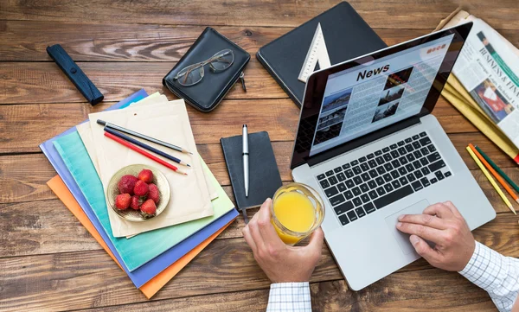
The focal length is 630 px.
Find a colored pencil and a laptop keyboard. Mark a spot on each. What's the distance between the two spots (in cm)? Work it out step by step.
Colored pencil: at (142, 136), depth ≈ 114.7 cm
Laptop keyboard: at (382, 177), depth ≈ 120.0 cm
Gap in the image plane ≈ 45.3 cm
Depth gap = 120.0 - 114.7 = 5.3 cm
Distance = sqrt(gap in the image plane^2 + depth gap^2) = sqrt(45.3^2 + 5.3^2) = 45.6 cm
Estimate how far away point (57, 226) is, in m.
1.094
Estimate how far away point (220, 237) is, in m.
1.135
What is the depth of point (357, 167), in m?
1.197
